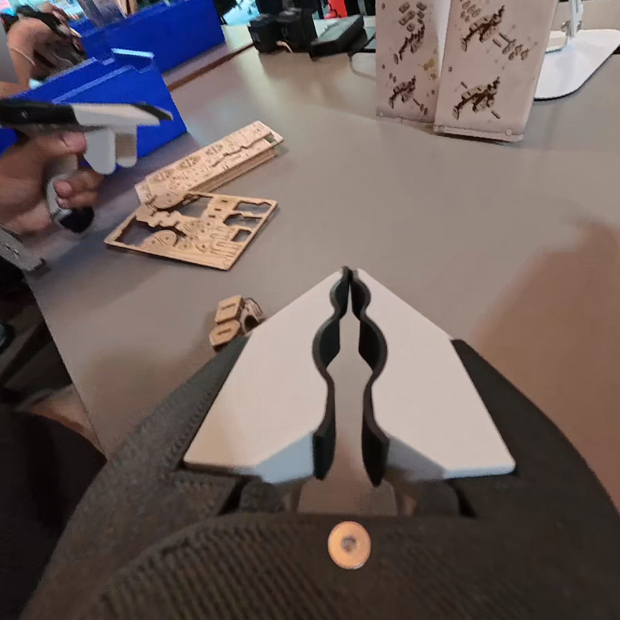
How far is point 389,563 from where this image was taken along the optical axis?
4.8 centimetres

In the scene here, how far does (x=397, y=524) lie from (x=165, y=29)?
1.103 meters

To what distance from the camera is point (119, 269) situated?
374 mm

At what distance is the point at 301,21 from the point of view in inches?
25.94

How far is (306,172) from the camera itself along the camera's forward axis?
37.9 cm

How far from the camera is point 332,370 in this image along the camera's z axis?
0.215 metres

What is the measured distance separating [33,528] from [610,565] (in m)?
0.297

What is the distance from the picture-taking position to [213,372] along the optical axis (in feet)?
0.286

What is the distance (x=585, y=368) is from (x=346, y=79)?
20.69 inches

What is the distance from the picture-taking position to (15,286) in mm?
1631

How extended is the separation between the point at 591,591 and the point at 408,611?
24mm

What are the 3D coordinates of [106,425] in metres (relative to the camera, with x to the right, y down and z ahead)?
(-0.129, 0.075, 0.249)

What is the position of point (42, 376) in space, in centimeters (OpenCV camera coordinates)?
(-98.4, 24.8, 146.2)

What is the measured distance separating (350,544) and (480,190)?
28.8 cm

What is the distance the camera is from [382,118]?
0.403 m

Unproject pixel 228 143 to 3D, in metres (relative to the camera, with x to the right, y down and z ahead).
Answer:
(-0.100, -0.213, 0.463)

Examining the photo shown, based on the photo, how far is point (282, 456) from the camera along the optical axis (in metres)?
0.068

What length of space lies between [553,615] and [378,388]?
1.78 inches
